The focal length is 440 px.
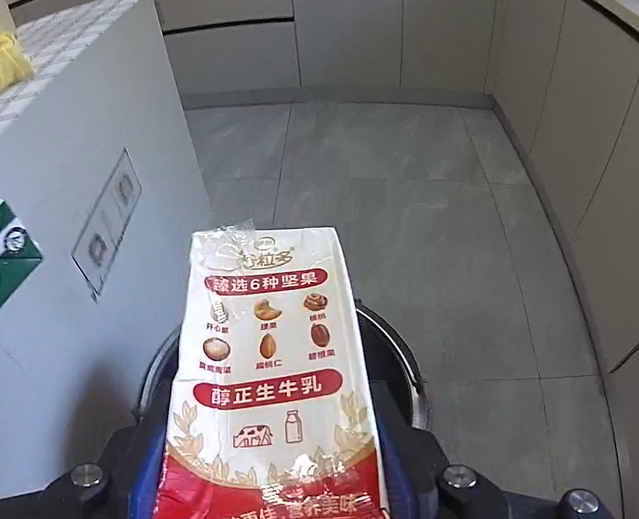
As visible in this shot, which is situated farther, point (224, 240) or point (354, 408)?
point (224, 240)

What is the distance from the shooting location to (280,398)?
0.097m

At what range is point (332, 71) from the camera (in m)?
1.743

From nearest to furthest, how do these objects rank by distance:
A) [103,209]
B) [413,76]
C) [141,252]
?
[103,209], [141,252], [413,76]

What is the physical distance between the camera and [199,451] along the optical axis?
86 millimetres

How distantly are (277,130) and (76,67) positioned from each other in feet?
4.629

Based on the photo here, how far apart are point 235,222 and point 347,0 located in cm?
98.2

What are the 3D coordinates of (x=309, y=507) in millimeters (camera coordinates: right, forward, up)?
(-1, 78, -50)

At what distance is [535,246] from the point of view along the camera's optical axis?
1308 mm

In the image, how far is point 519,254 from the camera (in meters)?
1.286

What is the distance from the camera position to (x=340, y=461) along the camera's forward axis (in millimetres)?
86

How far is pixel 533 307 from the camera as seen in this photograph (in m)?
1.160

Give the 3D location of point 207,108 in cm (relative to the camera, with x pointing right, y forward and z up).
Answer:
(-50.9, 189.8, 71.4)

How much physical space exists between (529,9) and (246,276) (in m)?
1.594

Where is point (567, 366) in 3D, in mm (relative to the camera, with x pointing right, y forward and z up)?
(691, 1035, -283)

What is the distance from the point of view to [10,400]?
11.49 inches

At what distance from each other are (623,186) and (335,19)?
4.021 feet

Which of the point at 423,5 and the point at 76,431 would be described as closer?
the point at 76,431

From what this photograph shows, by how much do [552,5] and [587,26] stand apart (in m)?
0.226

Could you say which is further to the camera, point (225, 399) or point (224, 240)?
point (224, 240)

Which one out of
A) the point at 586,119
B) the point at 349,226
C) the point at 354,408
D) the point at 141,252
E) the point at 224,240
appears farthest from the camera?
the point at 349,226

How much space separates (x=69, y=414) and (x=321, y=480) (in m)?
0.416

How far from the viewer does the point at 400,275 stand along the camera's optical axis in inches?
49.13
